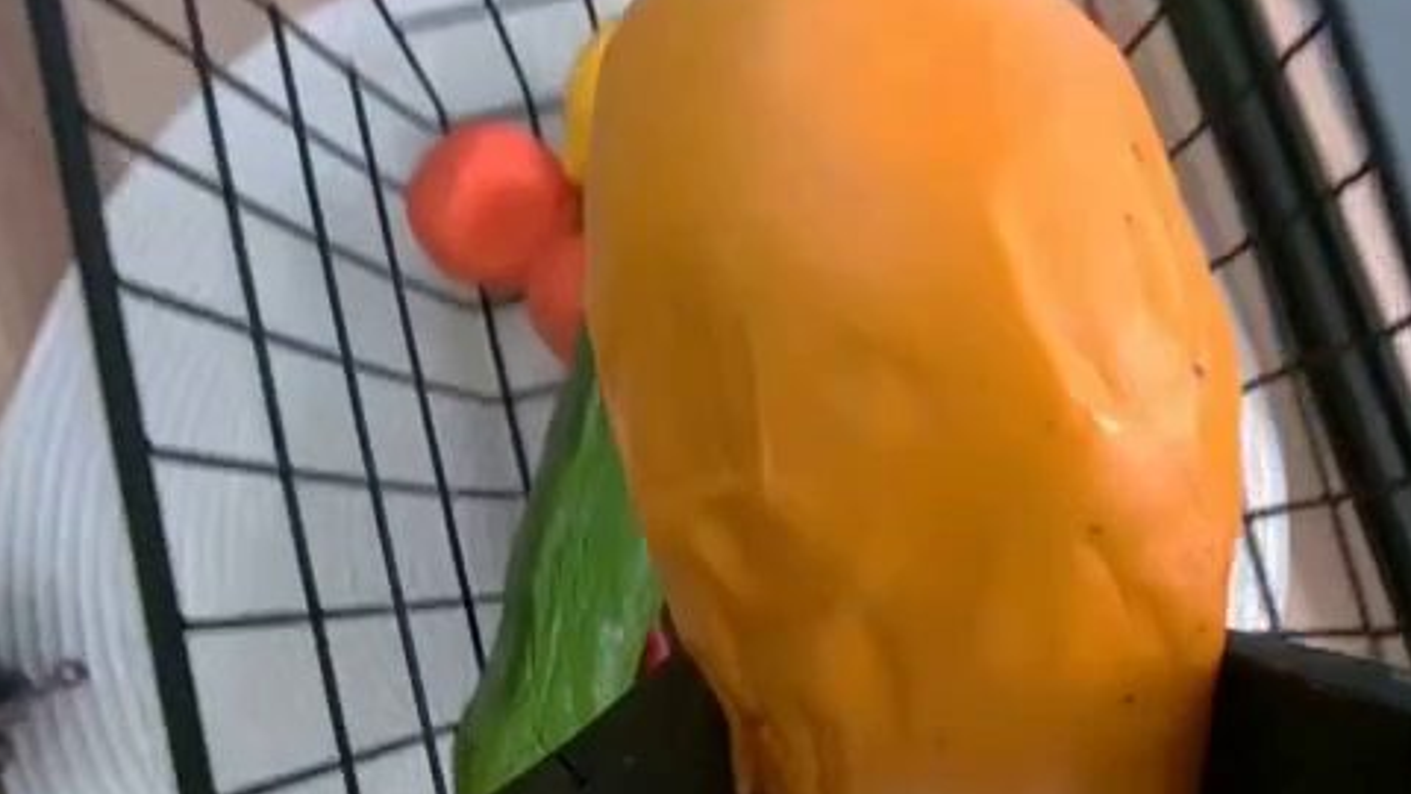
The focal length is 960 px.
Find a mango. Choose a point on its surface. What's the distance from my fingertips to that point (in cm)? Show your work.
Where the fingertips would meet: at (941, 669), depth ≈ 10.9 cm
Mango: at (906, 442), depth ≈ 7.7 cm
Forward = object depth - fingertip depth = 7.7 - 10.9 = -3.2 cm
Right of the fingertips ≈ -0.6 cm
Down from the fingertips ≈ -2.4 cm
Total distance = √(forward² + right² + down²) = √((-3.2)² + (-0.6)² + (-2.4)²) = 4.0 cm
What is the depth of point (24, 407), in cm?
26.8
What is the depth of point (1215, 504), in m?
0.084
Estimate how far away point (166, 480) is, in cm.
26.9
